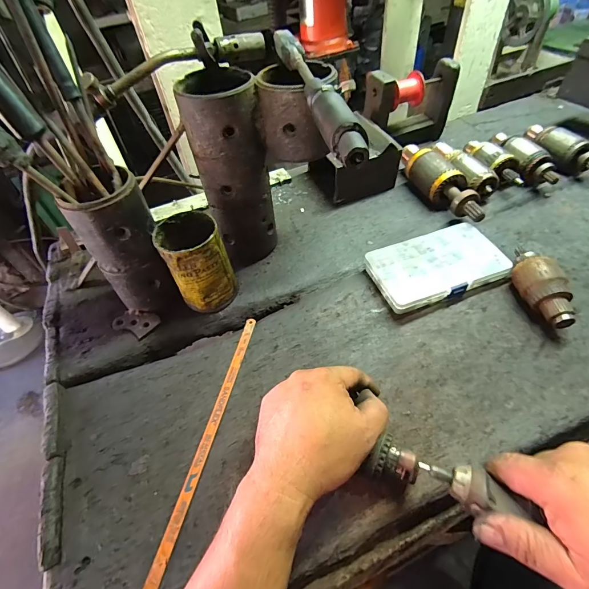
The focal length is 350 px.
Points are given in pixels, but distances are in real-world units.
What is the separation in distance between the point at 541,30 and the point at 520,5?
0.308 ft

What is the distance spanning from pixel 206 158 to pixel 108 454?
13.31 inches

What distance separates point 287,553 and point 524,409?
274mm

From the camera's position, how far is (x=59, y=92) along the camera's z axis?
32.8cm

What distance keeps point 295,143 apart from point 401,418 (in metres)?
0.32

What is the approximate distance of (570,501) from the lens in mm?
212

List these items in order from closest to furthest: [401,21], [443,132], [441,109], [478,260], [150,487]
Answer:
[150,487]
[478,260]
[441,109]
[443,132]
[401,21]

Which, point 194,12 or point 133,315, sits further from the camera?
point 194,12

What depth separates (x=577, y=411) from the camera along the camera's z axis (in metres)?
0.35

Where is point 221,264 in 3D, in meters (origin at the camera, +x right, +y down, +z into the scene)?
(-0.090, -0.037, 0.427)

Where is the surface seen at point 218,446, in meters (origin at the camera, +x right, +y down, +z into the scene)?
(-0.080, 0.159, 0.361)

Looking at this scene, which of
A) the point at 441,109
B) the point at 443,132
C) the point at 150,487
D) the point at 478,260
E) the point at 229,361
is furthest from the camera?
the point at 443,132

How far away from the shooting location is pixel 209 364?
421mm

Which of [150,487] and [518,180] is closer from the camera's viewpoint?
[150,487]

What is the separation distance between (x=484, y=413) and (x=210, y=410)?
292 millimetres

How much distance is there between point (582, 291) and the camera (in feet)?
1.47

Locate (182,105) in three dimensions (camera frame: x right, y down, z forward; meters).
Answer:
(-0.117, -0.197, 0.361)

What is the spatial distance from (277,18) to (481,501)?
0.89 metres

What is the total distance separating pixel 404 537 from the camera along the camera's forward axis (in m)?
0.32

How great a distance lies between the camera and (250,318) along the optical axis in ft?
1.57

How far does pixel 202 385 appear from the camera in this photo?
0.40 m

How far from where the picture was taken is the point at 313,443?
0.891 feet

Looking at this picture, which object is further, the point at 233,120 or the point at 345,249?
the point at 345,249
